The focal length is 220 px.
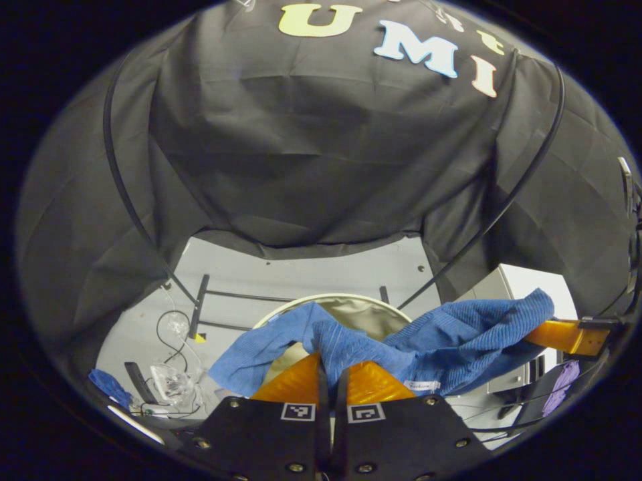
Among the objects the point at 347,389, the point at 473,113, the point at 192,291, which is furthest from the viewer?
the point at 192,291

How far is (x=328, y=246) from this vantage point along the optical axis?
119.8 cm

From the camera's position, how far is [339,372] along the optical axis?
10.3 centimetres

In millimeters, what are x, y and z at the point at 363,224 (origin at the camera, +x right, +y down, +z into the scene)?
(221, -97, 1096)

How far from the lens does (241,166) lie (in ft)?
2.576

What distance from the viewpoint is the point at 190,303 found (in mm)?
930

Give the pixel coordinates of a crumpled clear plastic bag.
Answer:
(171, 383)

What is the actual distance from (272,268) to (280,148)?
26.54 inches

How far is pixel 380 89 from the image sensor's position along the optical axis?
0.545m

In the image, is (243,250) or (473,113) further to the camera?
(243,250)

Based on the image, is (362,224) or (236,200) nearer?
(236,200)

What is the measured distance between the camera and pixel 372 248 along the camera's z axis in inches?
47.35

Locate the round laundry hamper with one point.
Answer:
(362, 314)

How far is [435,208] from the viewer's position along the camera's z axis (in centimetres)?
104.9

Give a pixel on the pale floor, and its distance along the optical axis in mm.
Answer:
(307, 271), 1096 mm

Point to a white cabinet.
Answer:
[534, 284]

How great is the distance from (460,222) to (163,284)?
1.796 meters

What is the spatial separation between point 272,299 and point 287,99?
0.966 m

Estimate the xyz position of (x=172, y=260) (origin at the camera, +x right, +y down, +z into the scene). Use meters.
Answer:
(-0.868, 0.127, 1.023)

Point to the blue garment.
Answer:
[434,341]

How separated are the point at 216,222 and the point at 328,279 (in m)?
0.690

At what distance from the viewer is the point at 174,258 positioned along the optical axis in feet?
3.409
